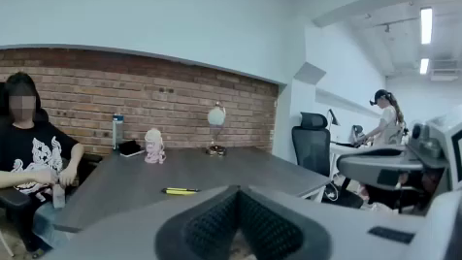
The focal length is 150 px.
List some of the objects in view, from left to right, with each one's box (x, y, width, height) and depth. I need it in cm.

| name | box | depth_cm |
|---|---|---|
| black wallet | [118, 141, 24, 16] | 82.0 |
| black office chair | [292, 113, 47, 89] | 133.2 |

